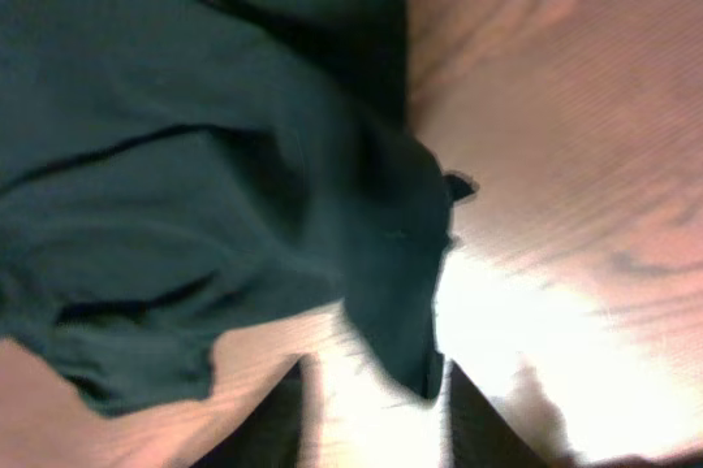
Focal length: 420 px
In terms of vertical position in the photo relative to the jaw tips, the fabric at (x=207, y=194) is further up.
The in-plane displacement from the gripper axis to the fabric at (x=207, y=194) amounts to 14.9 cm to the left and 5.1 cm down.
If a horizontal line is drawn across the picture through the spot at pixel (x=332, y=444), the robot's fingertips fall above it.
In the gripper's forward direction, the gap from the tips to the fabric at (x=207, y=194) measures 27.4 cm.
